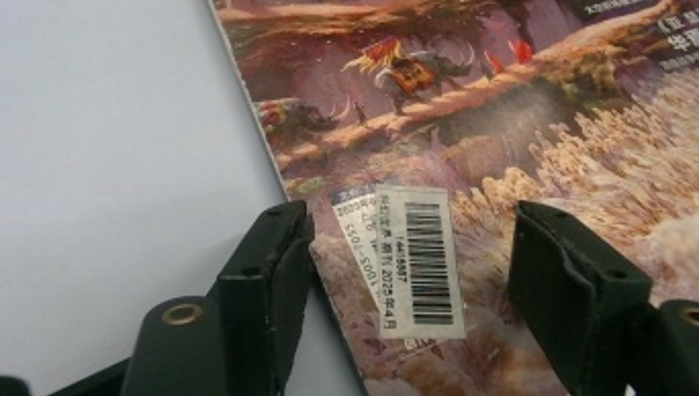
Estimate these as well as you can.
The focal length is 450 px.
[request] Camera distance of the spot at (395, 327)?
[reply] 8.9cm.
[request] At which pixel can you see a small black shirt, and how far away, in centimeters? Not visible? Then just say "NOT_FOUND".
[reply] NOT_FOUND
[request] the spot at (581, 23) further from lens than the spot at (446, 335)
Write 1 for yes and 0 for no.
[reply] 1
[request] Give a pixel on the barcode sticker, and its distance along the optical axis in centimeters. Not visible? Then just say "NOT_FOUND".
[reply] (422, 262), 9.6cm
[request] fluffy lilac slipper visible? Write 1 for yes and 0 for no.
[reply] 0
